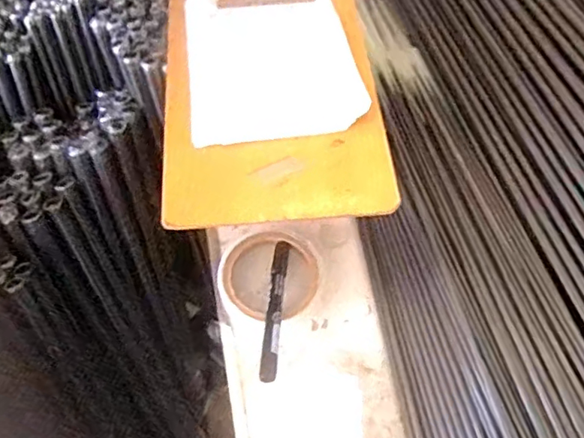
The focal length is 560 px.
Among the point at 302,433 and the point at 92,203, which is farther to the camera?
the point at 92,203

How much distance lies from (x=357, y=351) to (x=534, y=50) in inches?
16.47

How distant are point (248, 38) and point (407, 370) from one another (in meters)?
0.351

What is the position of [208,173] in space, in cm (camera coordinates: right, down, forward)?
(-6.9, -3.8, 47.0)

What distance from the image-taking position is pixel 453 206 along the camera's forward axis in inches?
21.40

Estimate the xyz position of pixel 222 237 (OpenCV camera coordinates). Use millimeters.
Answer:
(-69, 18, 569)

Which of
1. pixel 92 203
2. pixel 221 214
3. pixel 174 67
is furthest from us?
pixel 92 203

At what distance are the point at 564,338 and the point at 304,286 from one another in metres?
0.235

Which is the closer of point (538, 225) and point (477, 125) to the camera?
point (538, 225)

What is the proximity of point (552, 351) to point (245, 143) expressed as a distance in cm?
32.4

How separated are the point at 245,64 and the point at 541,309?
0.357m

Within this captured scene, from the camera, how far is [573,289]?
1.694 feet

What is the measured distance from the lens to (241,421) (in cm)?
48.0

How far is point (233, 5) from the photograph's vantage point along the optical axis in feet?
1.875

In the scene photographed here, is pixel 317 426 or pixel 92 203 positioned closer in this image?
pixel 317 426

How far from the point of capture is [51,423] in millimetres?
652

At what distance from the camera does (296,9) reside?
57.3 centimetres

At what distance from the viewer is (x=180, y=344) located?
0.864 m

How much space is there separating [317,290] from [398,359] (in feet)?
0.318

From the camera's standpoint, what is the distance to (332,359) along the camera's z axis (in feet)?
1.661

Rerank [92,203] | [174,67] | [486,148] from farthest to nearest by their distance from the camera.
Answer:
[92,203], [486,148], [174,67]

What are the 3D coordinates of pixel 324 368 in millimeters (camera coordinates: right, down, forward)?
(29, 131, 501)

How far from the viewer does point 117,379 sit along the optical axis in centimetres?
78.7
